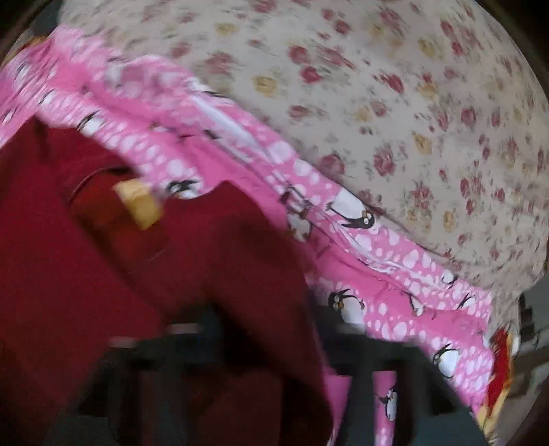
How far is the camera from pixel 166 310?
0.348 feet

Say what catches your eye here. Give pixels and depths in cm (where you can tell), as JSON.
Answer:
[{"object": "red-yellow cloth", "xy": [497, 370]}, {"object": "label", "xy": [138, 202], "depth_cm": 12.3}]

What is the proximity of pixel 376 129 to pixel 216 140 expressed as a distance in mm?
155

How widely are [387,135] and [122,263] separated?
9.91 inches

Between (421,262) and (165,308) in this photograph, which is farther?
(421,262)

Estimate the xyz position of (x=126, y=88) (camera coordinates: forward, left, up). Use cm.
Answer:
(15.2, 15.4, 16.3)

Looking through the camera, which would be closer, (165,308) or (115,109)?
(165,308)

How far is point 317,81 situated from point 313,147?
0.239ft

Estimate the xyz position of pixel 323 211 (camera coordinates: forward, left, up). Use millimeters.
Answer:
(188, -53, 21)

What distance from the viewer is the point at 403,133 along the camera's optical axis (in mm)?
167

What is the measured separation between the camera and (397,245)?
7.33 inches

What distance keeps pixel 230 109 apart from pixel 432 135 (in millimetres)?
222

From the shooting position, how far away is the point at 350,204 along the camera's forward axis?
0.185m

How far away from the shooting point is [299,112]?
0.541ft

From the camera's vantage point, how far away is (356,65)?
15.4cm

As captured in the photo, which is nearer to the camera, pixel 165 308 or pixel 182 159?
pixel 165 308

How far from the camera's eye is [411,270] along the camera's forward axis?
0.632 feet

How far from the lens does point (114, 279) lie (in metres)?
0.105
